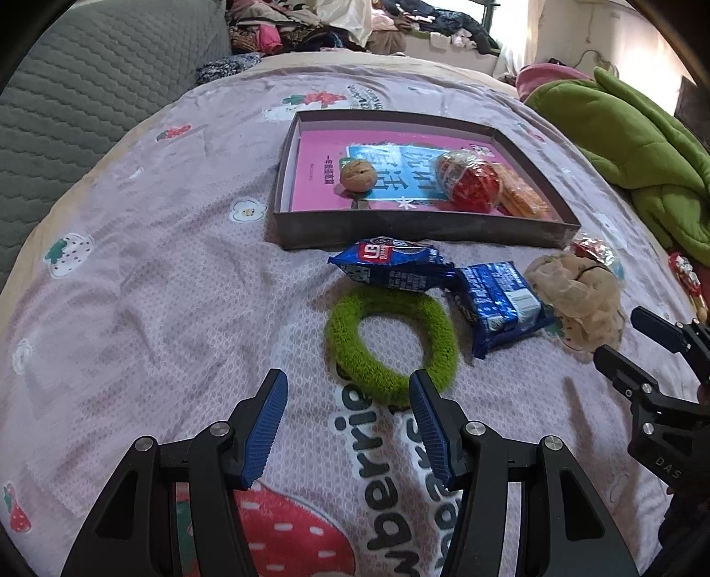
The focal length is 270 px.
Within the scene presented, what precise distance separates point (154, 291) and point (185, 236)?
0.057m

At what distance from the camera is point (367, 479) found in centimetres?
11.7

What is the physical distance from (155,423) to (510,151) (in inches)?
19.23

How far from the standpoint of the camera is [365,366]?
0.449ft

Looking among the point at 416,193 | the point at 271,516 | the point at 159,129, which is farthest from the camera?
the point at 159,129

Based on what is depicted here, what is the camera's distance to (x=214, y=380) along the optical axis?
0.466 ft

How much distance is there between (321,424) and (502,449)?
97 millimetres

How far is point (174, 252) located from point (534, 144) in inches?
23.30

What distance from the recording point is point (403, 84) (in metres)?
0.489

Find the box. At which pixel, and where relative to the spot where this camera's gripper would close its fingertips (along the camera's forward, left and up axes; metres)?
(417, 228), offset (0.073, -0.052, 0.093)

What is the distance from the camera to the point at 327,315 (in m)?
0.171

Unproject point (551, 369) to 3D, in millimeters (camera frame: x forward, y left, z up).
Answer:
(144, -135, -44)

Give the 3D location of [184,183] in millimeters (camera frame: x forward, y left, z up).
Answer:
(247, 189, 137)

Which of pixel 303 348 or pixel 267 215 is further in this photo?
pixel 267 215

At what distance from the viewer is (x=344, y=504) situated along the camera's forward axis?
109 millimetres

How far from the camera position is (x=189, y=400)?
13.4 centimetres

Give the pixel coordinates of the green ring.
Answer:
(391, 339)

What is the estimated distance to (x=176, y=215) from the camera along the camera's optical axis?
21.5 centimetres
